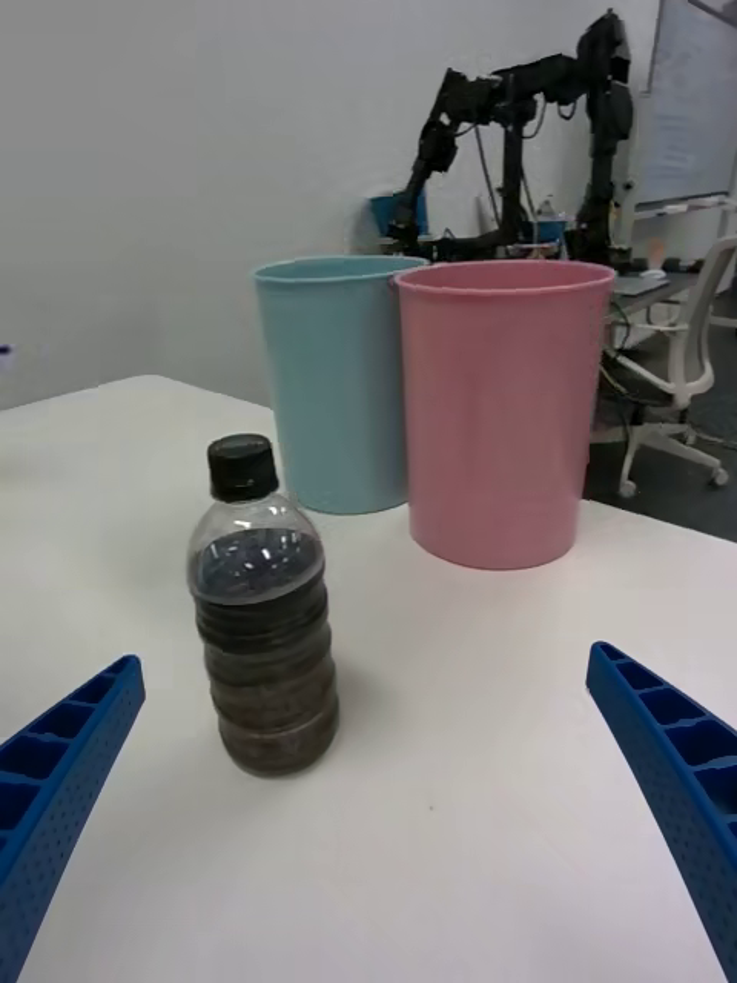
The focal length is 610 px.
Ignoring how they appear in the image, which is smaller: the bottle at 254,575 or the tall round pink plastic bin at 499,387? -> the bottle
Locate the bottle first; is the tall round pink plastic bin at 499,387 on its left or right side in the image? -> right
Camera-relative depth: does the light blue bin at 333,346 move closer or farther to get to the bottle? -> closer
Which is it for the bottle to reach the tall round pink plastic bin at 499,387: farther from the camera, or closer to it? -> farther
To reach the light blue bin at 333,346, does the tall round pink plastic bin at 499,387 need to go left or right, judging by the image? -> left
With respect to the image's vertical axis, is the tall round pink plastic bin at 499,387 displaced down or up from the bottle? -> up
